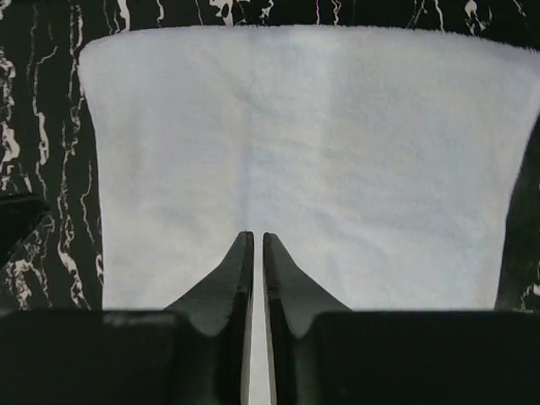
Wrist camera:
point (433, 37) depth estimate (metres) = 0.241
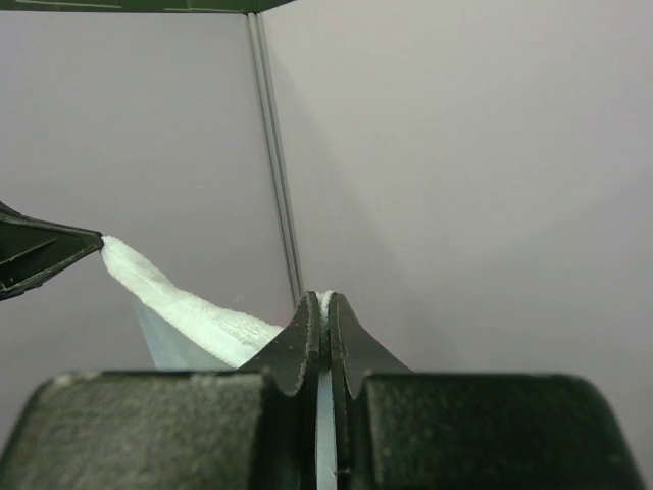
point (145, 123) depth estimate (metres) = 0.802
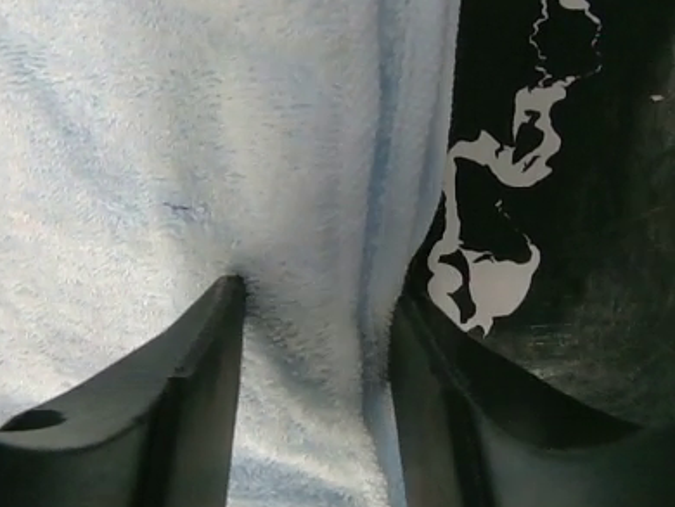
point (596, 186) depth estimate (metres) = 0.132
